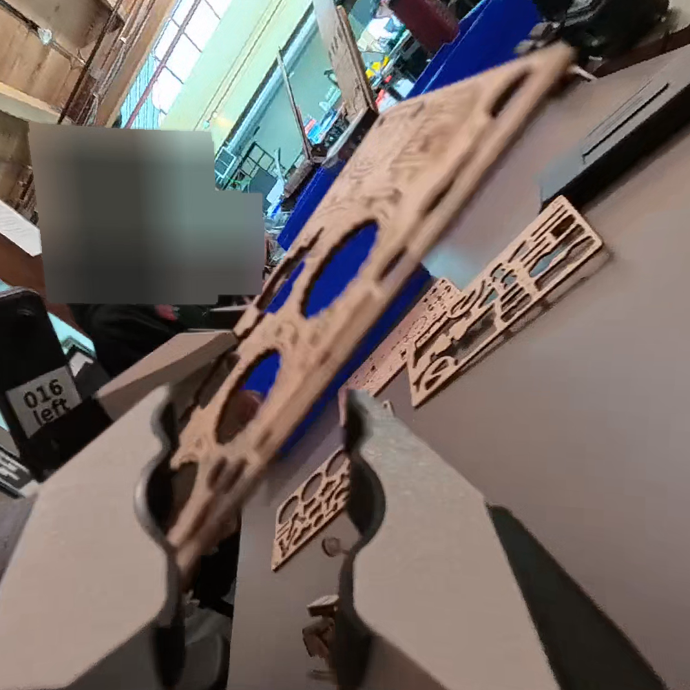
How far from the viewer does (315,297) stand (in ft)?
1.925

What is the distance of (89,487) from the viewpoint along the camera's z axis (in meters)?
0.086

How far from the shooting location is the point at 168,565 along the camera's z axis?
0.070m

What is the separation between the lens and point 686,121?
40.4 centimetres

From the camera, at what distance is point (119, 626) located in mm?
60

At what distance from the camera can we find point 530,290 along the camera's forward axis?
397mm

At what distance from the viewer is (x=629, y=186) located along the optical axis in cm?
40.9

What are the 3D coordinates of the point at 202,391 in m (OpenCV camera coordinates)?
(-0.061, 0.021, 0.211)

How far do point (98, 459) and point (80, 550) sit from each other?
25 millimetres

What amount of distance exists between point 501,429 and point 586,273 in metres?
0.121

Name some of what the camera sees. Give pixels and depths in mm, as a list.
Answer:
- black box (650, 110): 410 mm
- sheet (402, 191): 143 mm

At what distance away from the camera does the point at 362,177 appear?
17.6 cm

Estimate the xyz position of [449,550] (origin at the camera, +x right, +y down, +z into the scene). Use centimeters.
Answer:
(1.6, 3.3, 8.1)

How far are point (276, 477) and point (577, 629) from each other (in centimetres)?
55.5
